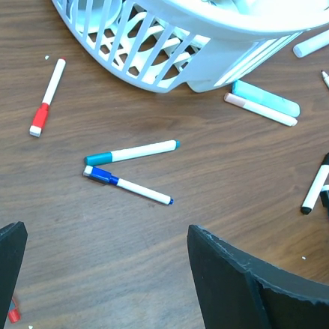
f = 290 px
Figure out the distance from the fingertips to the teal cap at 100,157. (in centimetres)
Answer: 19.4 centimetres
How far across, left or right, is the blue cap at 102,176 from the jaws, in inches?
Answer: Left by 0.5 inches
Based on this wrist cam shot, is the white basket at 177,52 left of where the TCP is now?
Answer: Nope
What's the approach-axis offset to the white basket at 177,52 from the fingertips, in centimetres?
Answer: 22.0 centimetres
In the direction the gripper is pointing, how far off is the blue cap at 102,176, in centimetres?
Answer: 14.3 centimetres
